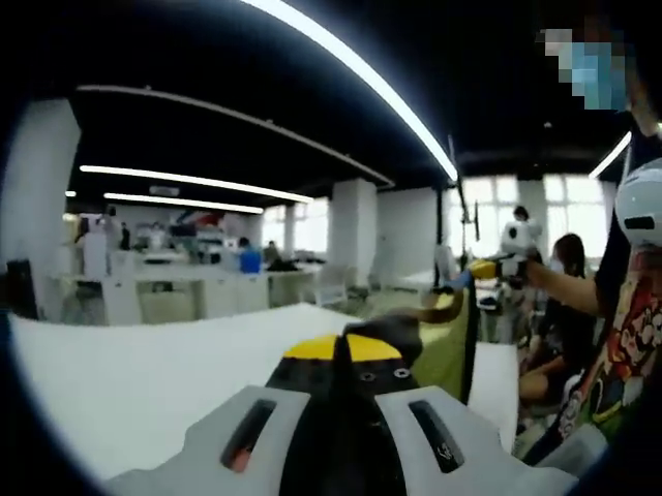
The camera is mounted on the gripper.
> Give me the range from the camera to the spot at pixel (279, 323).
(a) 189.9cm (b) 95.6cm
b
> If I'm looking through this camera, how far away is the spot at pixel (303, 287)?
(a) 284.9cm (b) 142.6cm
a
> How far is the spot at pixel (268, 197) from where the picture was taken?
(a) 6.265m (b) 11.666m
a
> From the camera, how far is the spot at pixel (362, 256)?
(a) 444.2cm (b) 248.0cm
a
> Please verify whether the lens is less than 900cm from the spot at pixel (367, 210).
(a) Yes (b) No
a
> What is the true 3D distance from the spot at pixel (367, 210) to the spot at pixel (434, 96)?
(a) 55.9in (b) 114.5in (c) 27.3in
b
